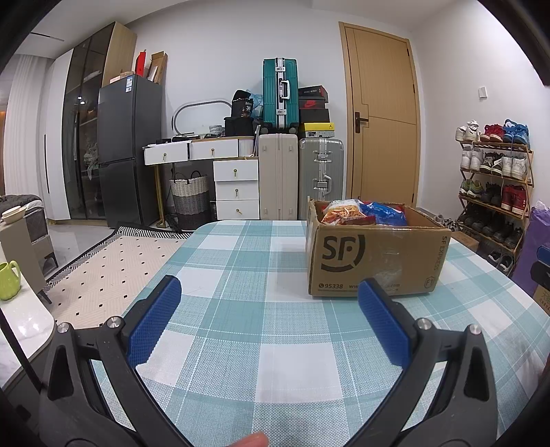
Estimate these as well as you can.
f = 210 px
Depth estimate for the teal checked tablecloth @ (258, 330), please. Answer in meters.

0.22

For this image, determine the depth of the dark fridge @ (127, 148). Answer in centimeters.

151

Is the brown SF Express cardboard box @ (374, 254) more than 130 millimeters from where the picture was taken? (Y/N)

Y

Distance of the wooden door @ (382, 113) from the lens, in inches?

73

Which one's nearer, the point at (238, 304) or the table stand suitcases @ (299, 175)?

point at (238, 304)

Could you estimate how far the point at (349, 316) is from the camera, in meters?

0.23

